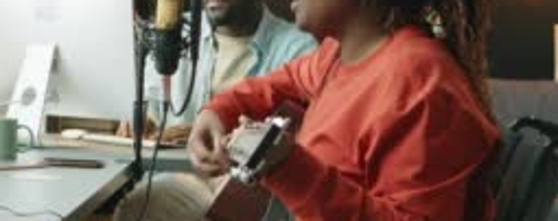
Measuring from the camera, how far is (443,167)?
1600mm

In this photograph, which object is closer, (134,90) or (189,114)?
(134,90)

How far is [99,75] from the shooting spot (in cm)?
256

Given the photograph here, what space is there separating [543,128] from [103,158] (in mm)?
1100

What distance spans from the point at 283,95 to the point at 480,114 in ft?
2.46

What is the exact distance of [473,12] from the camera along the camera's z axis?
74.0 inches

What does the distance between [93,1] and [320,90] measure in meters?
0.73

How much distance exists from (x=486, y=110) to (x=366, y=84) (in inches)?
7.4

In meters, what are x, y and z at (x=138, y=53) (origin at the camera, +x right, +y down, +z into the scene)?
(-0.33, -0.14, 2.59)

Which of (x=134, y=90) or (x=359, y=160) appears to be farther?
(x=134, y=90)

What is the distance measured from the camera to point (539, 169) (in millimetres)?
1671

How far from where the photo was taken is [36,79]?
2.55 m

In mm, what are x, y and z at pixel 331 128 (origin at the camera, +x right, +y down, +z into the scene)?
(82, 27, 1766)

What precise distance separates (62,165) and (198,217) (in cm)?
57

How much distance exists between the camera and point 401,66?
1676mm

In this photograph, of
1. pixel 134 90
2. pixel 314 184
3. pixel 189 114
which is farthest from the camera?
pixel 189 114

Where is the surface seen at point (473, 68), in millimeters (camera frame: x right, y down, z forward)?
(311, -68, 1819)

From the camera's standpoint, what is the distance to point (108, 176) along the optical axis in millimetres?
2179

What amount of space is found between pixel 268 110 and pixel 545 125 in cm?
75

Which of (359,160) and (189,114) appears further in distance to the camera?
(189,114)

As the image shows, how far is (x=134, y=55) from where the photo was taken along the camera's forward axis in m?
2.54

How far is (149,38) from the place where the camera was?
8.24 feet

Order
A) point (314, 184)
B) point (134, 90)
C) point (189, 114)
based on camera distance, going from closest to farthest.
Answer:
point (314, 184) < point (134, 90) < point (189, 114)
